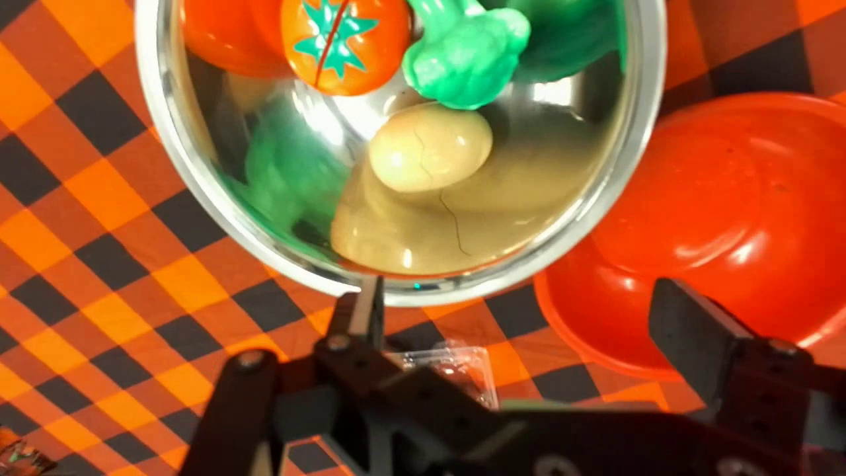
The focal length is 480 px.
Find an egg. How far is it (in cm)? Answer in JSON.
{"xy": [433, 147], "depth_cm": 23.6}
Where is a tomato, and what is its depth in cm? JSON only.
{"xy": [379, 57], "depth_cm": 22.1}
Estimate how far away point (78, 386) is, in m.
0.424
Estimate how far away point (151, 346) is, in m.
0.388
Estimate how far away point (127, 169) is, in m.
0.304
